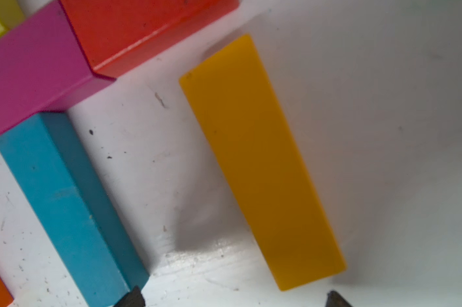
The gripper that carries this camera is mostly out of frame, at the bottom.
For the arm to point straight at the amber leg at (260, 160), its up/down shift in the gripper's own frame is 0.057 metres up.
From the lens, the amber leg at (260, 160) is about 0.081 metres away.
For the fingers to line up with the amber leg at (260, 160), the hand should shift 0.012 metres right.
